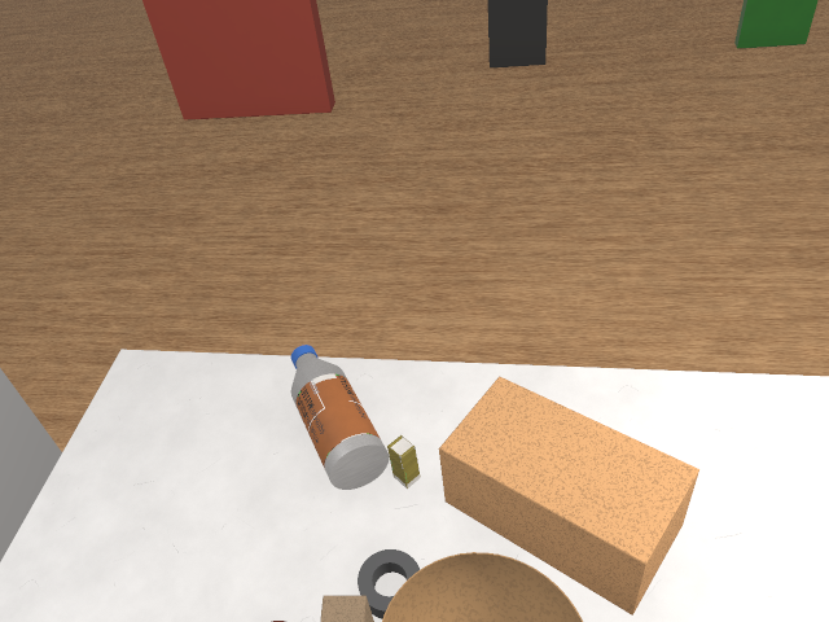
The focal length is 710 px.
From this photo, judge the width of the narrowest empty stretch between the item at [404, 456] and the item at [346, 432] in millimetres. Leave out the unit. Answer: 4
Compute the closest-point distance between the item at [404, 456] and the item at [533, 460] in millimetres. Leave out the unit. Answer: 37
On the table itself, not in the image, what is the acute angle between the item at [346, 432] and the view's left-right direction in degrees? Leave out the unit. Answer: 64
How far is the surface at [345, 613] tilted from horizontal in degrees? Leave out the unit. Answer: 0
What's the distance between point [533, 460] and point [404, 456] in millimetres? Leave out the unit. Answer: 129
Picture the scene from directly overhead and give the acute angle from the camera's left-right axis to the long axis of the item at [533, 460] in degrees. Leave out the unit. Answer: 36
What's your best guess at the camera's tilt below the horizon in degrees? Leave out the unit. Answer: 43
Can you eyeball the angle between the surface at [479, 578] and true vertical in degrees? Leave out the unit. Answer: 22
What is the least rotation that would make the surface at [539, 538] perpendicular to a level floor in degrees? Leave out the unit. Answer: 0
